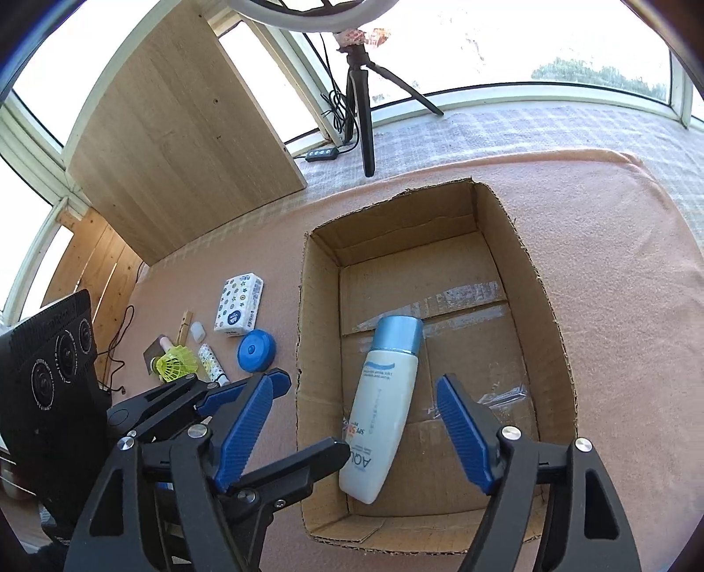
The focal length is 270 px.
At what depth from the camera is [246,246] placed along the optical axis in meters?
0.402

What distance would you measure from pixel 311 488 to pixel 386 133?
1.587ft

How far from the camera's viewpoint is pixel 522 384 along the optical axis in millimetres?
170

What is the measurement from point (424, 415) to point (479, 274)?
0.129m

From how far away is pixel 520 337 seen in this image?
0.600ft

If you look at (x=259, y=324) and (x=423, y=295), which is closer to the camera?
(x=423, y=295)

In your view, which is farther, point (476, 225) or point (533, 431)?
point (476, 225)

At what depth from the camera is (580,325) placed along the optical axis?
0.167m

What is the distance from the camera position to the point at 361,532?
135 mm

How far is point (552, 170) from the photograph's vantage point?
0.769 ft

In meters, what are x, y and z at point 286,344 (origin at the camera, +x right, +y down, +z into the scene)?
(-0.072, 0.042, 0.283)

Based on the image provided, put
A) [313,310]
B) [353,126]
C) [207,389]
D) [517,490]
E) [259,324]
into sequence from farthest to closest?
[353,126]
[259,324]
[313,310]
[207,389]
[517,490]

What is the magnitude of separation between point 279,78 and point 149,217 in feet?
1.337

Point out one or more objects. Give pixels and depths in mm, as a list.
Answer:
- cardboard box (526, 301): 164 mm

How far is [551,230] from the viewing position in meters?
0.210

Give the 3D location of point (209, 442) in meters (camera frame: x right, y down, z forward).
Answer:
(-0.044, 0.042, 0.067)

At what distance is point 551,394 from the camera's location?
5.19 inches

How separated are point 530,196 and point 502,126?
17.3 centimetres
